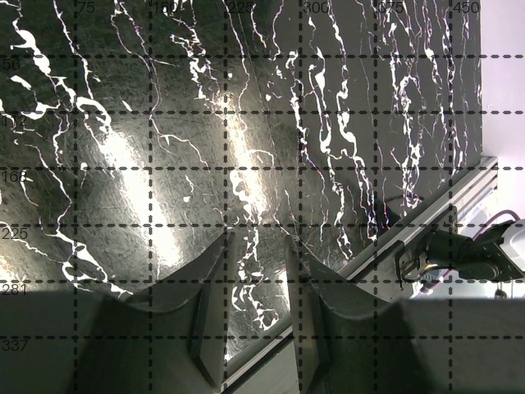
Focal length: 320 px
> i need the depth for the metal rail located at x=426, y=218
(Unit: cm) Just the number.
56.9
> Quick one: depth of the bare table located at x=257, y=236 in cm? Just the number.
35.9
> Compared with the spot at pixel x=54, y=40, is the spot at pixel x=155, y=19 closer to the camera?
Nope.
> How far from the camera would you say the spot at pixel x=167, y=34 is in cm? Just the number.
26.8
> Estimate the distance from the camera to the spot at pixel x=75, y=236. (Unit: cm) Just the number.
25.3
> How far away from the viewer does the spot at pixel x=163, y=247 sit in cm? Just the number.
29.7
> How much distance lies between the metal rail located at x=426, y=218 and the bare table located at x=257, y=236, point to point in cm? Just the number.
36.5
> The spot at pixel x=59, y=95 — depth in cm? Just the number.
23.2
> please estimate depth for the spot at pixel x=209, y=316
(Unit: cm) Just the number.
7.4
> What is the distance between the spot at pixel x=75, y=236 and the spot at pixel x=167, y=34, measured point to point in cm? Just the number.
18.4
